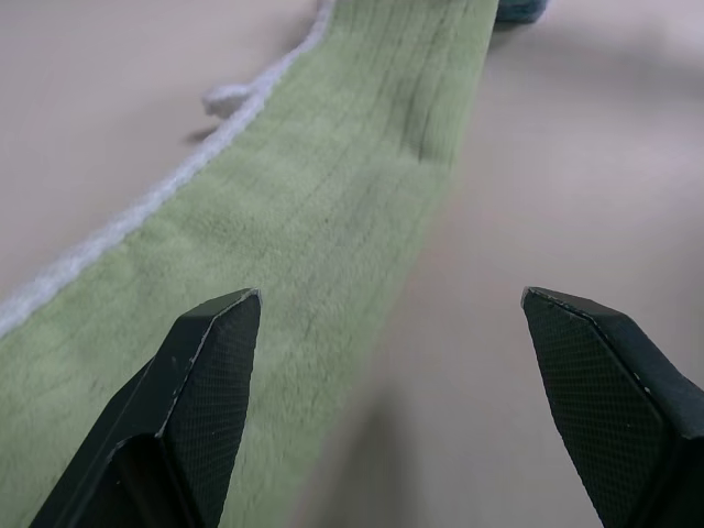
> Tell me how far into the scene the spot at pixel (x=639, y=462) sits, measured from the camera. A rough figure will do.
62 mm.
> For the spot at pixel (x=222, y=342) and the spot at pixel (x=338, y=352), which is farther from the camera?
The spot at pixel (x=338, y=352).
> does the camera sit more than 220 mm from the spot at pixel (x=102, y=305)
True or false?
False.
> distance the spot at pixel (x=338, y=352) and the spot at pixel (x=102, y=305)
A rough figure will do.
77 mm.
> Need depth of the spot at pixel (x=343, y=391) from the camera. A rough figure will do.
131 mm.
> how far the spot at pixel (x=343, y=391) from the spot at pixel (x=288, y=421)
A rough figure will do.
18 mm.
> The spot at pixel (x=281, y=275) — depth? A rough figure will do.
150 mm.
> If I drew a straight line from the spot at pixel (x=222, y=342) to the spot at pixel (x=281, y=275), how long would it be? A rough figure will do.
74 mm.
